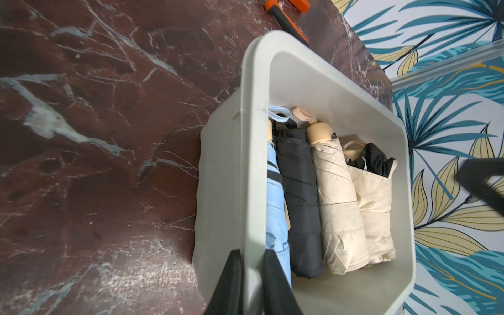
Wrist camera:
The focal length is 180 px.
need to line the fingers up with the blue umbrella seen at [276, 204], which way, left or right?
[A] left [B] right
Answer: B
How far is the blue umbrella seen at [276, 204] beyond where the jaws currently end, along the gripper axis?
[A] 6.3 cm [B] 3.3 cm
Answer: B
What's the planar correction from the current tool axis to the storage box seen at [254, 163]?
[A] right: 0.1 cm, up: 4.4 cm [B] right: 0.1 cm, down: 4.4 cm
Answer: A
how far do the fingers have to go forward to get to the storage box seen at [254, 163]
(in cm)
Answer: 1.8 cm
